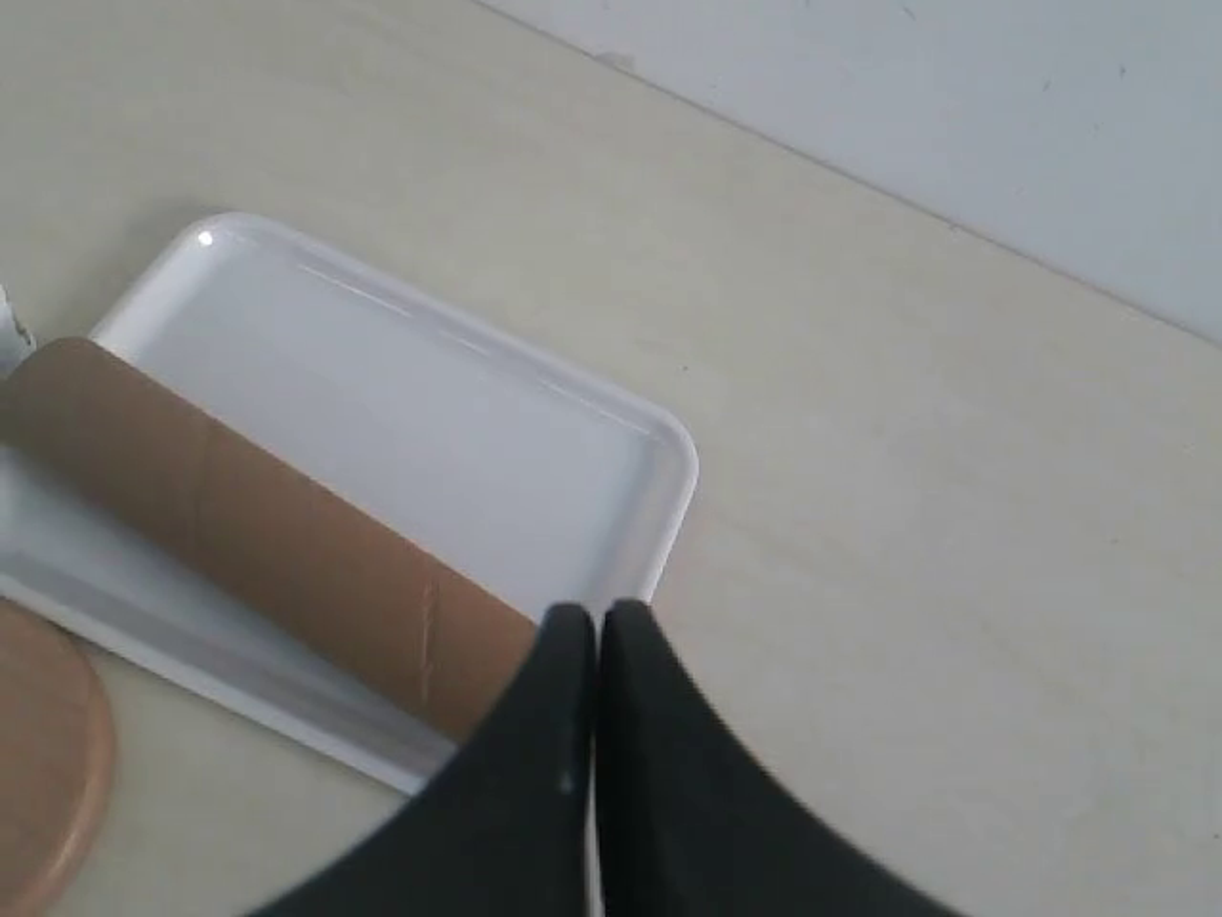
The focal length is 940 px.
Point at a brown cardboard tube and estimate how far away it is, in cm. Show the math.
Location: (346, 583)
Endpoints: (221, 584), (294, 470)
Apparent size = sqrt((294 - 221)^2 + (584 - 470)^2) = 135 px
Real size: about 4.9 cm
Depth = focal length * real size / apparent size = 940 * 4.9 / 135 = 34.1 cm
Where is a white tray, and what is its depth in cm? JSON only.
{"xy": [541, 478], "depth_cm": 43.2}
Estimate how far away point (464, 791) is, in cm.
7.5
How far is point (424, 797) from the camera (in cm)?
7.4
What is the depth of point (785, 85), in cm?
53.3
